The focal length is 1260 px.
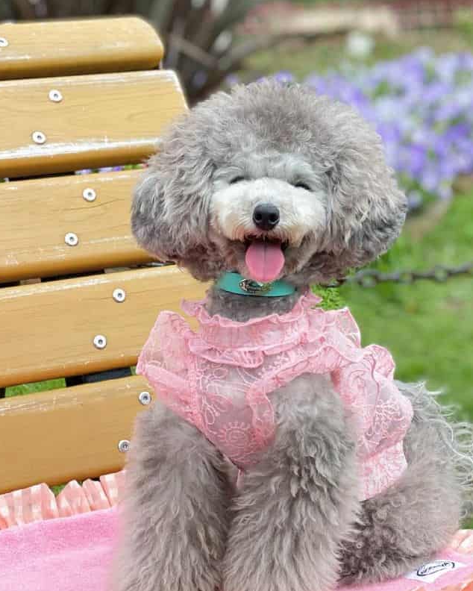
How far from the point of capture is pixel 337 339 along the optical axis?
175 centimetres

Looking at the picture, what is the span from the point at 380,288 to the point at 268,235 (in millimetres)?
3406

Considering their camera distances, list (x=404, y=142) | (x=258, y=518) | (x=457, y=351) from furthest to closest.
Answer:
(x=404, y=142) > (x=457, y=351) > (x=258, y=518)

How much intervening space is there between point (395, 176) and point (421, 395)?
35 cm

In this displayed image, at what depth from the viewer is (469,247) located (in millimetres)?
5281

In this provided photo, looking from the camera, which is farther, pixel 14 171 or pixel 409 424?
pixel 14 171

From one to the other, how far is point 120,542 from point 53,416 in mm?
570

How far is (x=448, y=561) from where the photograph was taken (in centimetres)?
181

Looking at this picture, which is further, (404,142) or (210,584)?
(404,142)

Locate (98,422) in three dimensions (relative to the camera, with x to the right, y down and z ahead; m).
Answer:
(-0.25, 0.24, 2.33)

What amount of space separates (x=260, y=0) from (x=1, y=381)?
335 centimetres

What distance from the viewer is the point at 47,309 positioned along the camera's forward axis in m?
2.34

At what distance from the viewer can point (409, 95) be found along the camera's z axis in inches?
241

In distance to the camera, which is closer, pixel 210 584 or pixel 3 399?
pixel 210 584

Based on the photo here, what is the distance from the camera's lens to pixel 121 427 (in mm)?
2349

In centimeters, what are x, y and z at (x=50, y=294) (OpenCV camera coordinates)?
(-35, 0, 235)

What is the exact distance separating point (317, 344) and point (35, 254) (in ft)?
2.68

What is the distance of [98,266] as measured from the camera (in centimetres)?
242

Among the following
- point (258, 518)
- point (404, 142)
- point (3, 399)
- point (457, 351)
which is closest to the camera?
point (258, 518)

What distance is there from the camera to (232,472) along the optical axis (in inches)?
69.7

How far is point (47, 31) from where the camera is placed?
2.61 metres

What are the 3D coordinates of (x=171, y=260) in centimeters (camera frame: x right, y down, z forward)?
(-9, -5, 174)

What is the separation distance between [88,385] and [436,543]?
0.80 metres
